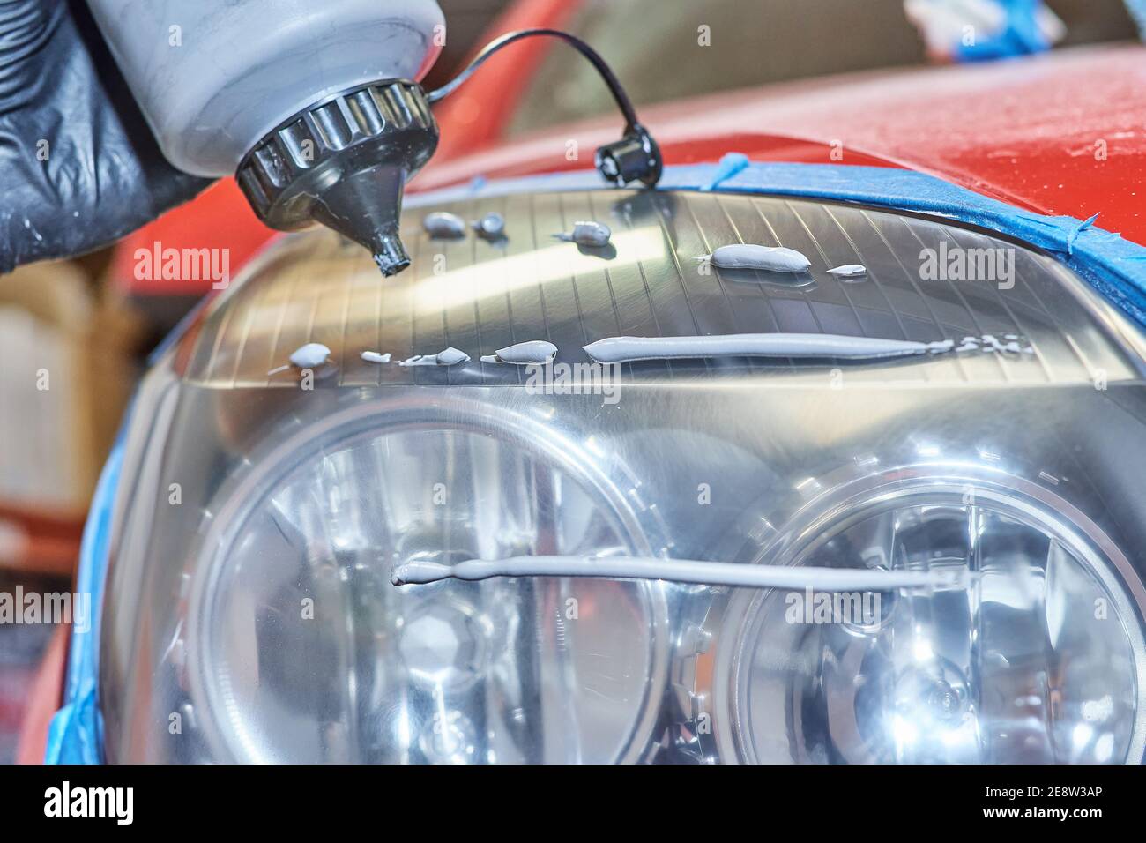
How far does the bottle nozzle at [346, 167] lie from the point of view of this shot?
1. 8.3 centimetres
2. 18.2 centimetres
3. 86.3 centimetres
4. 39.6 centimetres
4
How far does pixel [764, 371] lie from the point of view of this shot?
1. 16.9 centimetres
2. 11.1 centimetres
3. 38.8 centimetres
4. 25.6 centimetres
3
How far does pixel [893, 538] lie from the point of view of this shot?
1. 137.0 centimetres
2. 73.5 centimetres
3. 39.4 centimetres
3
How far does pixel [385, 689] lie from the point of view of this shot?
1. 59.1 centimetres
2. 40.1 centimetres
2
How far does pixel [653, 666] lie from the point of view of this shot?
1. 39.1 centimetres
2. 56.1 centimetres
1
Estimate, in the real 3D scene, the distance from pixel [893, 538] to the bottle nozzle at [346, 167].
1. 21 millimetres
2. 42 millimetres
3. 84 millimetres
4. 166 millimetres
4
